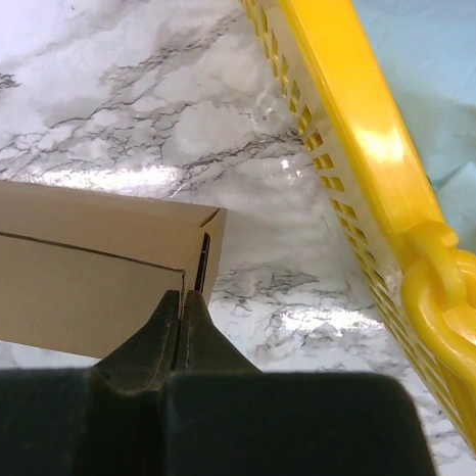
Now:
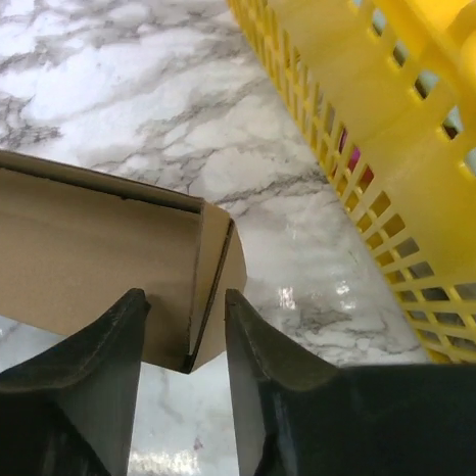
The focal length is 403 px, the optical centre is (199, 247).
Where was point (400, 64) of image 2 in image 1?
hidden
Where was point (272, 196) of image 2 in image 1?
[247, 158]
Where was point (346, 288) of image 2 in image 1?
[316, 252]
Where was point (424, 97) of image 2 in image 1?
hidden
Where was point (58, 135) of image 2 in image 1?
[14, 84]
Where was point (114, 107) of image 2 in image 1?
[73, 49]
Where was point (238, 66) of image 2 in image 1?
out of view
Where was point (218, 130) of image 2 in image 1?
[190, 79]
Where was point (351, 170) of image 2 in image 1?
[326, 162]
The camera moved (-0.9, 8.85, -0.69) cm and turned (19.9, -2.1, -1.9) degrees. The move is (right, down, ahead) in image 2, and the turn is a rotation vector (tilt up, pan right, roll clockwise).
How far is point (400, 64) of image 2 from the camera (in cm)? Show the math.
In image 1: hidden, so can't triangulate
Estimated depth: about 15.1 cm
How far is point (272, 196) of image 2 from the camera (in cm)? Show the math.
In image 1: (247, 158)
Lens distortion: small
Corrected for the turn = (247, 158) rotated by (-19.9, 2.1, 1.9) degrees = (262, 301)
Parallax in y = 301 - 196 = 105 px
Pixels from centre = 301 - 247 = 54 px
Depth = (focal length * move down - pixels from centre * move ahead) / parallax = (403 * 8.85 - 54 * (-0.69)) / 105 = (3566.55 - (-37.26)) / 105 = 3603.81 / 105 = 34.3 cm
